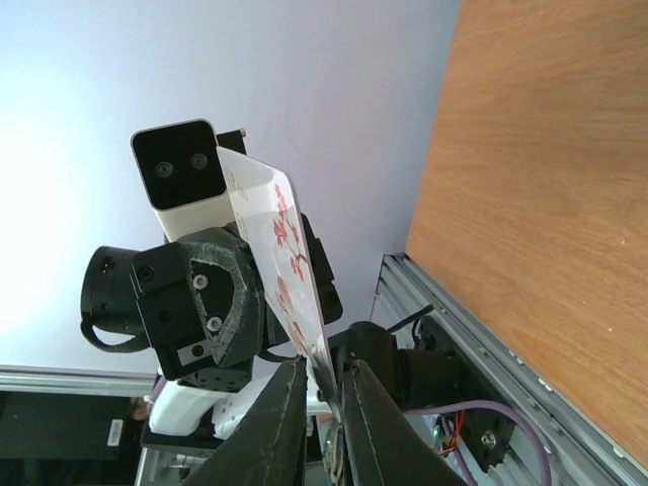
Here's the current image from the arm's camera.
Question: Quick one: depth of the point at (502,423)? Reply in plain English.
Answer: Estimated at 13.8 inches.

Question: distance camera the point at (119,312)
Reply in plain English.
Answer: Estimated at 10.3 inches.

Question: Looking at this photo, what's the depth of the point at (308,150)? Reply in plain English.
Answer: Looks like 26.0 inches.

Question: quick check: the point at (72,141) or the point at (632,244) closer to cam? Reply in plain English.
Answer: The point at (632,244), it seems.

